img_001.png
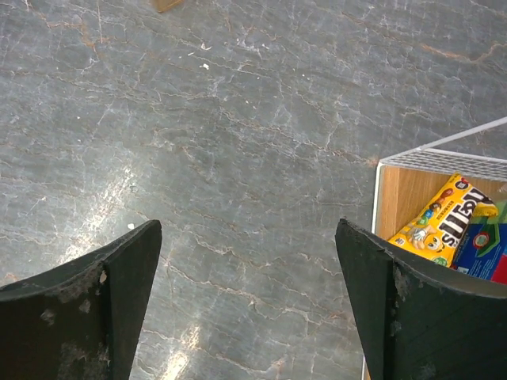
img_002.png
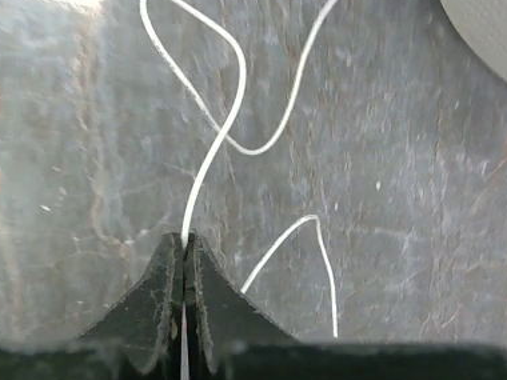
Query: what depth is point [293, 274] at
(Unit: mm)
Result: Around 260 mm.
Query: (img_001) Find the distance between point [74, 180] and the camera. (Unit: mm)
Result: Depth: 339 mm.
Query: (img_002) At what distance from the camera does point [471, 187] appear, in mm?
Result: Approximately 300 mm.
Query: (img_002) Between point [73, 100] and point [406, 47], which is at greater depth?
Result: It's point [406, 47].
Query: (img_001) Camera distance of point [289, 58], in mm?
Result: Looks like 376 mm.
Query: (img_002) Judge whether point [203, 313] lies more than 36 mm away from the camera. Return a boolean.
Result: true
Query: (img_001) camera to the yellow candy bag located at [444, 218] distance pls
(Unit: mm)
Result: Estimated at 330 mm.
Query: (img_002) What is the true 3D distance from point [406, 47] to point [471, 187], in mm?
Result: Best guess: 87 mm.
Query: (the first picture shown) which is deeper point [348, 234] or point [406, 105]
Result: It's point [406, 105].
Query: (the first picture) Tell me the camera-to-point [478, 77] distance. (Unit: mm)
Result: 399 mm.
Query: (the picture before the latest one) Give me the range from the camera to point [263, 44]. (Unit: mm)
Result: The camera is 375 mm from point [263, 44].
